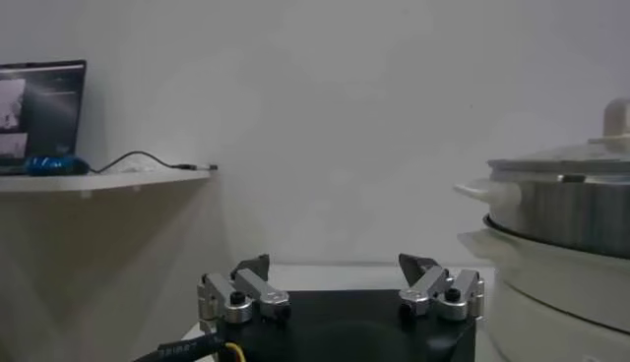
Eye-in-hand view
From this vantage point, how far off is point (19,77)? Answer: 73.1 cm
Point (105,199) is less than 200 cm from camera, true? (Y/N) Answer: Y
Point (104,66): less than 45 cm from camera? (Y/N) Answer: N
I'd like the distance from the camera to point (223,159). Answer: 71.1 cm
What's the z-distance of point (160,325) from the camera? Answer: 74.4 cm
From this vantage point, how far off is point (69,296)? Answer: 76.3 cm
